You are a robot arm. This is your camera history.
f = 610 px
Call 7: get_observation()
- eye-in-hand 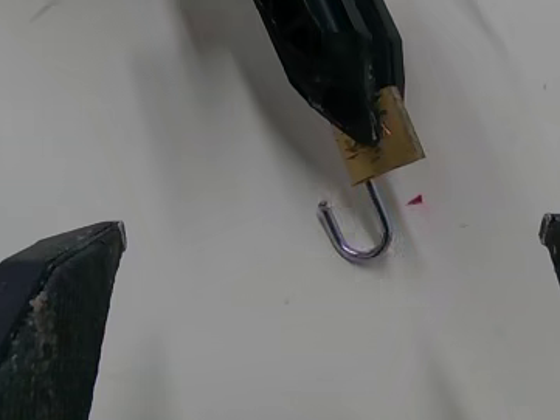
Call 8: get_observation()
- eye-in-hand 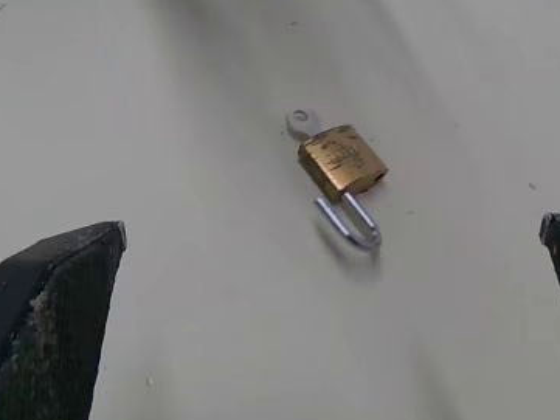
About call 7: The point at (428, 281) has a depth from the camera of 20.0cm.
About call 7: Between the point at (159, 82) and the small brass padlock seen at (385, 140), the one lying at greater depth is the point at (159, 82).
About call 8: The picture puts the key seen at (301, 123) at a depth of 23.1cm.
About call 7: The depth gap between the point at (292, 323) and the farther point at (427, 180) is 3.7cm.
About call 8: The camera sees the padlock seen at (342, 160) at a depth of 21.9cm.
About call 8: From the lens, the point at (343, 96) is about 24.4cm away.
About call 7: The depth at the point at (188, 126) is 21.3cm.
